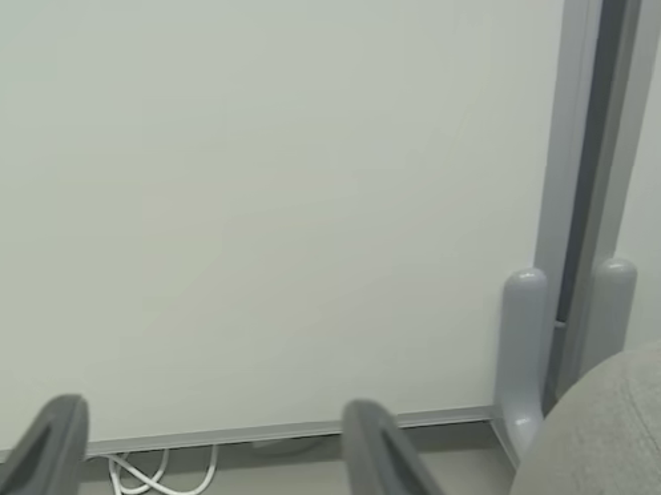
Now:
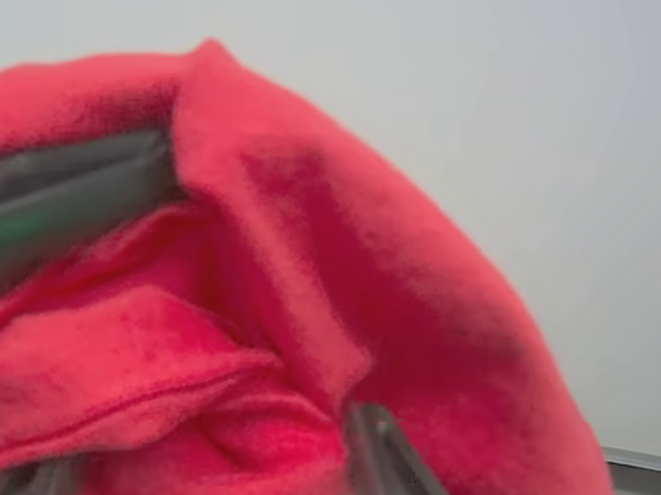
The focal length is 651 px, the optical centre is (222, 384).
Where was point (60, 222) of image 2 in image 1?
moved
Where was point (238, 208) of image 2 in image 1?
moved
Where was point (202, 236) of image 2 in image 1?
moved
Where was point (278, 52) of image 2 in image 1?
out of view
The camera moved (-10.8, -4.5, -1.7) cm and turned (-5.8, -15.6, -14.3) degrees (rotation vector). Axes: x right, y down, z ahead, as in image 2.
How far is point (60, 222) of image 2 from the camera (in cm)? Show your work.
Same point in image 1: it moved, so can't triangulate
Depth ≈ 7.9 cm
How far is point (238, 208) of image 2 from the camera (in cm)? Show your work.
Same point in image 1: it moved, so can't triangulate
Depth ≈ 7.8 cm
